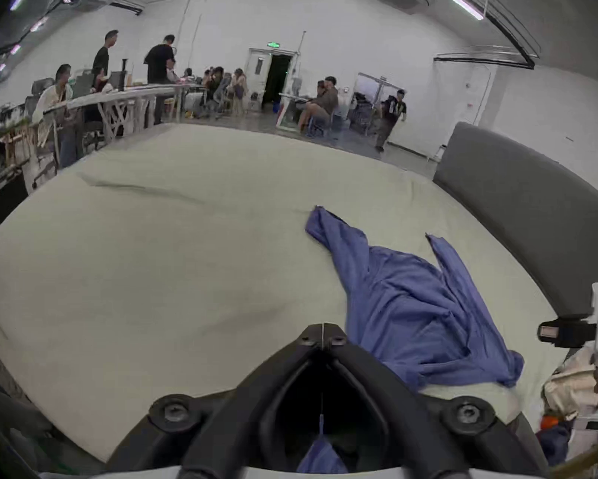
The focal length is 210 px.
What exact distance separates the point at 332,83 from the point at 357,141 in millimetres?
2091

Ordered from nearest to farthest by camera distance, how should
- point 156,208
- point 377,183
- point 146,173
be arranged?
point 156,208 < point 146,173 < point 377,183

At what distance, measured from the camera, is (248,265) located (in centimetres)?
35.9

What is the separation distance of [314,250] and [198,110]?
189.40 inches

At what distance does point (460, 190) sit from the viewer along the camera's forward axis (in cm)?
105.2

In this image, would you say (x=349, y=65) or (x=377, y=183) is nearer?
(x=377, y=183)

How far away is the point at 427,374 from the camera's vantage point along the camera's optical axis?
0.233 meters

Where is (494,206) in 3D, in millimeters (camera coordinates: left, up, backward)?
(-1027, 169, -787)

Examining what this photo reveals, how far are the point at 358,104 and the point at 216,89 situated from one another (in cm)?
458.6

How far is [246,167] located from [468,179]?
1.259 m

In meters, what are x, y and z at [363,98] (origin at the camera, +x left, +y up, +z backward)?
(-2.032, 4.622, -5.711)

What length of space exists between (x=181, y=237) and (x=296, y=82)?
6.847 meters

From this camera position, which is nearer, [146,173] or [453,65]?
[146,173]

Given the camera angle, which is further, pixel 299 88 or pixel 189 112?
pixel 299 88

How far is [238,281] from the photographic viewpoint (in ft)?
1.073

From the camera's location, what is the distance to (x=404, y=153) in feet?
19.911

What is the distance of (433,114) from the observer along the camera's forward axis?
18.998ft

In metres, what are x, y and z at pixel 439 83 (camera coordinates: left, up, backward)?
(-4.832, 5.542, -4.987)

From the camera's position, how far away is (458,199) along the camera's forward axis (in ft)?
3.499

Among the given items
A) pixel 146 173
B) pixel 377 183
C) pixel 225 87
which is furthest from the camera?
pixel 225 87

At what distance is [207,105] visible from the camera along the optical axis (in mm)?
3657

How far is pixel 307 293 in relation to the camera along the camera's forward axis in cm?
33.6

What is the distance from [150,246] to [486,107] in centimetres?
879.5
